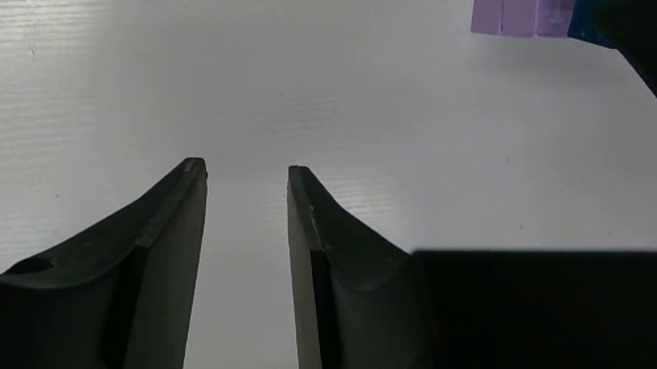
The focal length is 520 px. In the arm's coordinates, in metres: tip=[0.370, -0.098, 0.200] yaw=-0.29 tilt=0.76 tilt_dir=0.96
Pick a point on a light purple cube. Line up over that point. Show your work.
Light purple cube: at (521, 9)
Spot straight below the gripper: (171, 91)
Error right in the picture ~ 0.216 m
Error up in the picture ~ 0.053 m
Picture right, in the arm's axes = (cos(yaw), sin(yaw)) = (cos(-0.29), sin(-0.29)) = (0.958, -0.286)
Picture up, in the arm's axes = (-sin(yaw), cos(yaw)) = (0.286, 0.958)
Move = error right * picture right + error up * picture up = 0.216 * (0.958, -0.286) + 0.053 * (0.286, 0.958) = (0.222, -0.011) m
New position = tip + move = (0.370, -0.098) + (0.222, -0.011) = (0.592, -0.109) m
Length of the move = sqrt(0.222**2 + (-0.011)**2) = 0.222 m
Lined up before moving (within 0.02 m)? 0.222 >= 0.02, so no
